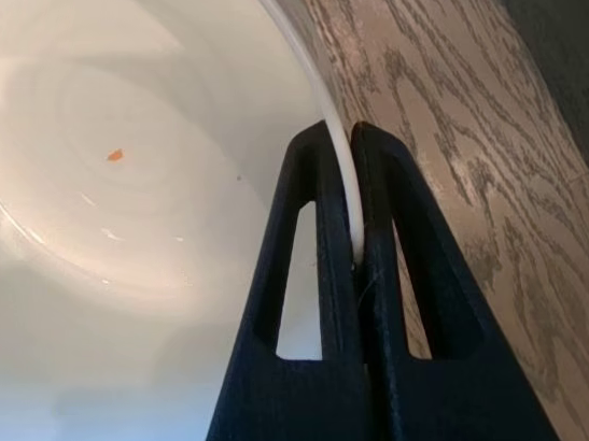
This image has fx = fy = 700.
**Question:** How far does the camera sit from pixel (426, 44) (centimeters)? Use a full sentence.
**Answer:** From the viewpoint of this photo, pixel (426, 44) is 64.1 centimeters away.

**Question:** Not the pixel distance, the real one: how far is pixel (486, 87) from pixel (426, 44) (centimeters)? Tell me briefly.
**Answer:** The straight-line distance between pixel (486, 87) and pixel (426, 44) is 6.8 centimeters.

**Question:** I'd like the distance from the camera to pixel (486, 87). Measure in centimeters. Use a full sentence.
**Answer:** From the viewpoint of this photo, pixel (486, 87) is 64.2 centimeters away.

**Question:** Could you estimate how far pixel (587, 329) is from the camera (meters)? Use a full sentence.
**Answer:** Seen from the camera, pixel (587, 329) lies at a depth of 0.651 meters.

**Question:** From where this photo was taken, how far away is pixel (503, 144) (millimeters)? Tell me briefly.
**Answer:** Measured from the camera, pixel (503, 144) is 643 millimeters away.

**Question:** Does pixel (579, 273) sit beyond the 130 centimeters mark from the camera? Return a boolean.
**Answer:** False

